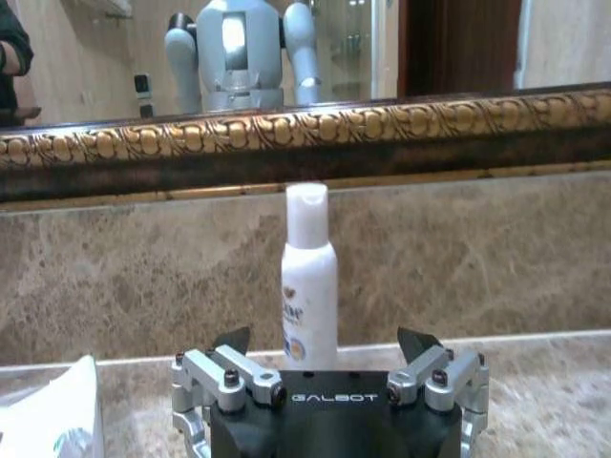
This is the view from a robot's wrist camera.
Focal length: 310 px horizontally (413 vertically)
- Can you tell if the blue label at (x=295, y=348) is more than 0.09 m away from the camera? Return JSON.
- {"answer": true}
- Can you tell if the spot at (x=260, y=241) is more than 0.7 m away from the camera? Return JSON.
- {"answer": false}
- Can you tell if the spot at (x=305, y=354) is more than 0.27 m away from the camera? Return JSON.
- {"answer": false}
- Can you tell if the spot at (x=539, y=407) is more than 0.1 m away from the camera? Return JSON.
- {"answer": true}
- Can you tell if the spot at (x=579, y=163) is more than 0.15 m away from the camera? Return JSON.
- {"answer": true}
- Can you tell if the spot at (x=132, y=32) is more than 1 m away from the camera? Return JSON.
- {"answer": true}
